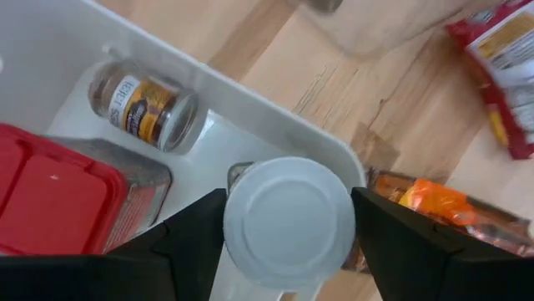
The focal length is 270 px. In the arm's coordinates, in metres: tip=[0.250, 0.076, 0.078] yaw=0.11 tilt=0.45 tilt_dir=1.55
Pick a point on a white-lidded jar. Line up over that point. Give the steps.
White-lidded jar: pixel (288, 217)
Spot straight below the gripper: (293, 200)
Error right in the picture ≈ -0.005 m
Error up in the picture ≈ -0.005 m
Picture right, in the arm's axes = (cos(yaw), sin(yaw)) = (cos(0.11), sin(0.11)) = (0.994, 0.110)
Picture up, in the arm's axes = (-sin(yaw), cos(yaw)) = (-0.110, 0.994)
Move = error right * picture right + error up * picture up = -0.005 * (0.994, 0.110) + (-0.005) * (-0.110, 0.994) = (-0.004, -0.006) m
New position = tip + move = (0.250, 0.076) + (-0.004, -0.006) = (0.246, 0.070) m
Distance to move = sqrt((-0.004)^2 + (-0.006)^2) = 0.007 m
Lined up before the move (within 0.02 m)? 0.007 < 0.02, so yes
